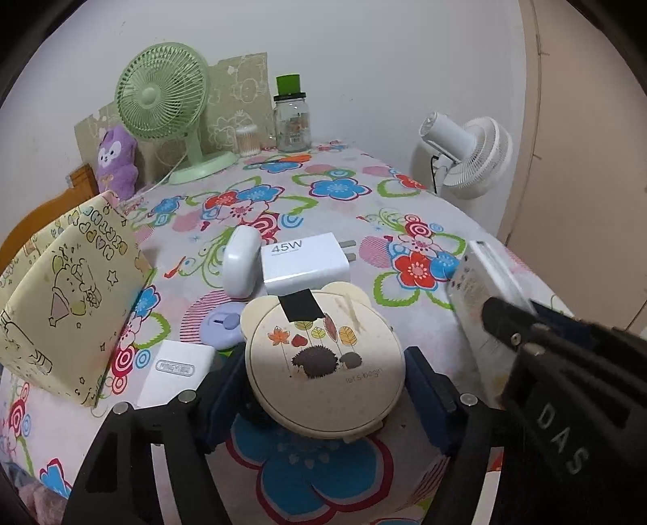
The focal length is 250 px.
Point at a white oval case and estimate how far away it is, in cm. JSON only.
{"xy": [241, 263], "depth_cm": 15.2}
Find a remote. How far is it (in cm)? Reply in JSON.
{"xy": [481, 291], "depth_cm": 12.3}
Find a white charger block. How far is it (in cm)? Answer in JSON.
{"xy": [178, 372], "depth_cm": 10.6}
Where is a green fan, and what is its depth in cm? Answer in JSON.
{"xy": [166, 105], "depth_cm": 29.1}
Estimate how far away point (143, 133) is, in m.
0.32
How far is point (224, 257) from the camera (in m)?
0.15
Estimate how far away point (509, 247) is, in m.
1.01
